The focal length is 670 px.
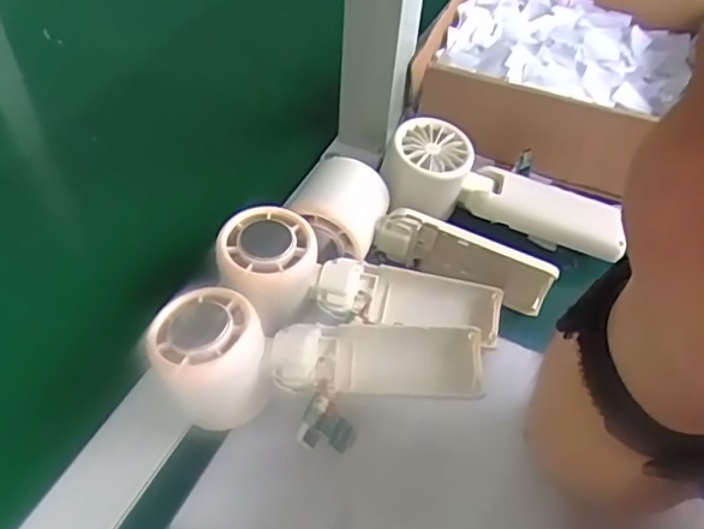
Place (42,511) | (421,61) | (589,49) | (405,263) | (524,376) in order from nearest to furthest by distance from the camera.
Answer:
(42,511) → (524,376) → (405,263) → (421,61) → (589,49)

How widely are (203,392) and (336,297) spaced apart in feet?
0.307

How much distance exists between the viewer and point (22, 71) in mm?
703

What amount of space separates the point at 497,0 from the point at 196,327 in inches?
15.24

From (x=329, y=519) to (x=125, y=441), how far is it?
0.113m

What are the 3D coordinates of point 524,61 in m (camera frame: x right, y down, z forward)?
(0.126, -0.148, 0.489)

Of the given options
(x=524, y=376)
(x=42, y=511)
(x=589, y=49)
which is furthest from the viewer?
(x=589, y=49)

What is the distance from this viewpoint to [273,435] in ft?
1.103

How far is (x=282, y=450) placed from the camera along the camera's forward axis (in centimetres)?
33.1

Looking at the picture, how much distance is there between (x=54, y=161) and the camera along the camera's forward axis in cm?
76.0

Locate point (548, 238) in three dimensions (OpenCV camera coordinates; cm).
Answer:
(12.8, -1.7, 43.6)

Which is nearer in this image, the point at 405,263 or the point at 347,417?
the point at 347,417

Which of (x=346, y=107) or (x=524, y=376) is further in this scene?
(x=346, y=107)

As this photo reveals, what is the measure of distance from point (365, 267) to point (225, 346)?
11.2 cm

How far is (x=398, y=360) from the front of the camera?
1.128ft

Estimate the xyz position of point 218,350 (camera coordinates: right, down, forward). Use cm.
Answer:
(-6.4, 4.1, 32.1)

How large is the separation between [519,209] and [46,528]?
0.321 m

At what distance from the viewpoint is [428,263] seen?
1.390 feet

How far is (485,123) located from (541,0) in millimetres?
180

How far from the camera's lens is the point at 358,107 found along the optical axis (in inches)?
18.74

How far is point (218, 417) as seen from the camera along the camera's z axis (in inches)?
13.47

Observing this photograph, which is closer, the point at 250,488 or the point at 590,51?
the point at 250,488

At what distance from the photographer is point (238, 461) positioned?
33.1 cm
